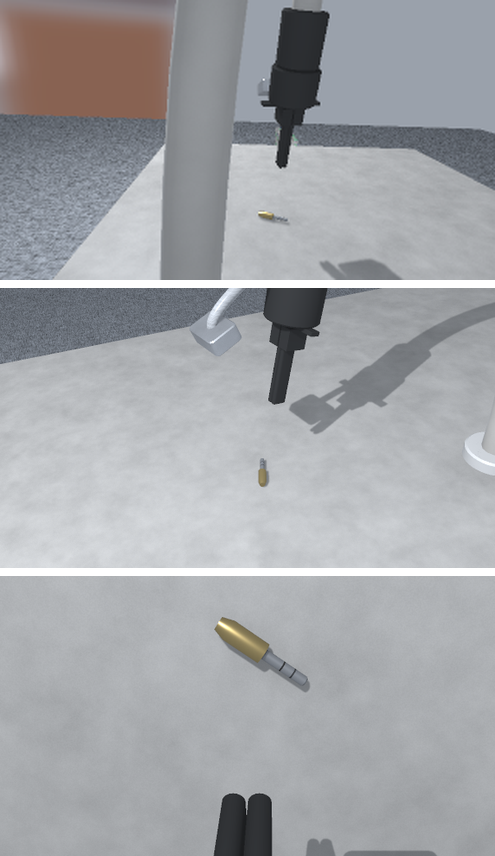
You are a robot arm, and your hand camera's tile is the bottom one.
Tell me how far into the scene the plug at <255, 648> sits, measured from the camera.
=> 0.233 m
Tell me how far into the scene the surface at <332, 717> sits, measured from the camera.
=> 0.258 m
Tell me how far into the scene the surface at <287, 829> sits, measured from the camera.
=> 0.290 m
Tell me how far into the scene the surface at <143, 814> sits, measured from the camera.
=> 0.291 m
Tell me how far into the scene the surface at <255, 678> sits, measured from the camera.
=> 0.252 m
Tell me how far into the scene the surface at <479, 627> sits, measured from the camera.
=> 0.234 m
